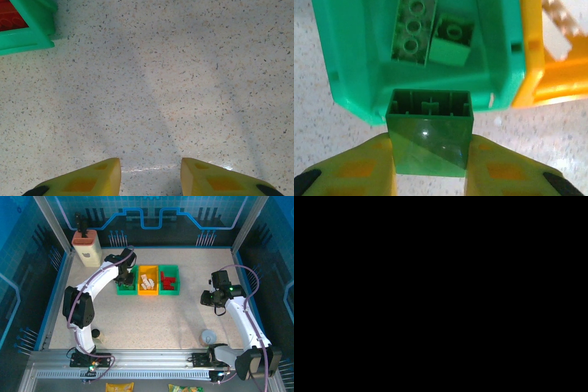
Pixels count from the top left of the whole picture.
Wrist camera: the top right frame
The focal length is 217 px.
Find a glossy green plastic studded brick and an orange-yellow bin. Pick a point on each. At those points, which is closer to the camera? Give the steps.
Glossy green plastic studded brick: pixel (429, 130), depth ≈ 8.0 cm
Orange-yellow bin: pixel (549, 86), depth ≈ 16.4 cm
Depths: 8.0 < 16.4
Answer: glossy green plastic studded brick
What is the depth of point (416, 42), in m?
0.181
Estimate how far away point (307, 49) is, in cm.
21.4
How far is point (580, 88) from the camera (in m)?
0.162
